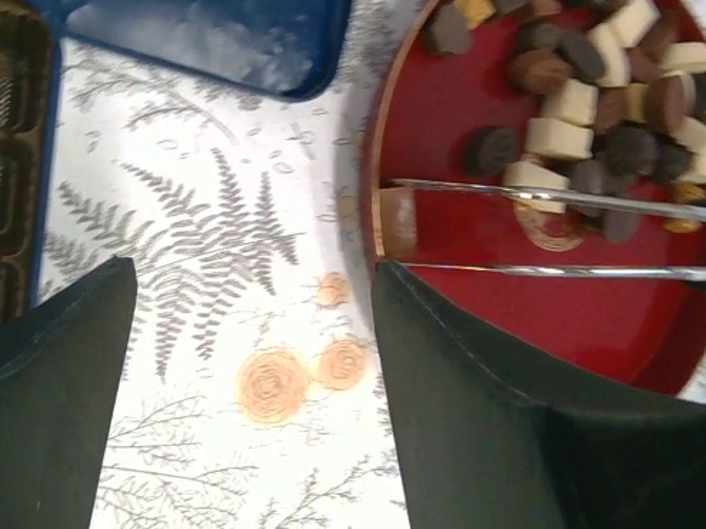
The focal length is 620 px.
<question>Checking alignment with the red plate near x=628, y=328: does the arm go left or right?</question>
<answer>Right</answer>
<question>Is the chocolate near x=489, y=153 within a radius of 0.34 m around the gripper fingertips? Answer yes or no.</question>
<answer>Yes</answer>
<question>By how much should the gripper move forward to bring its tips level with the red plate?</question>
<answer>Approximately 0.108 m</answer>
